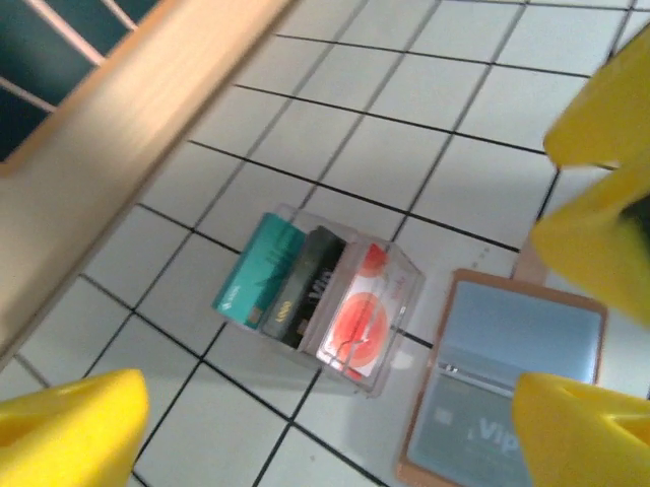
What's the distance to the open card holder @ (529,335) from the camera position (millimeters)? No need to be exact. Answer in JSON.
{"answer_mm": 281}
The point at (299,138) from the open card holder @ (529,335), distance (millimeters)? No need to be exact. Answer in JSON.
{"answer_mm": 300}
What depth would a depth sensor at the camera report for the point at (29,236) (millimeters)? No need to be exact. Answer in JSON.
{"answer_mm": 421}
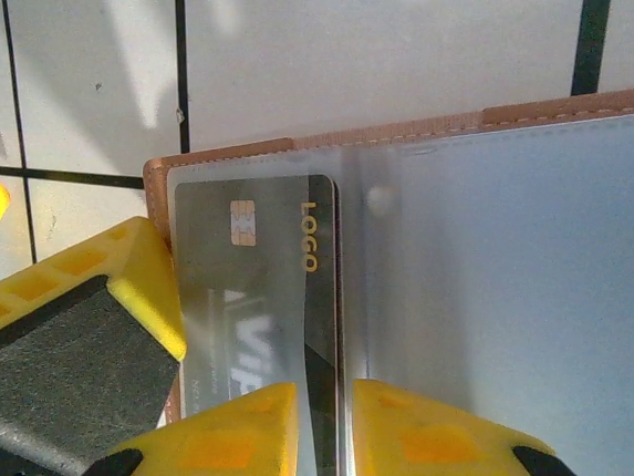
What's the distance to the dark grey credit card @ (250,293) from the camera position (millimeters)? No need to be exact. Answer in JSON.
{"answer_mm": 109}
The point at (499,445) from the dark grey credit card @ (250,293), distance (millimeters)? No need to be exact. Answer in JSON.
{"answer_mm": 65}
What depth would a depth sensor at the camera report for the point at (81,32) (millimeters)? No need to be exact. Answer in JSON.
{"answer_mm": 147}
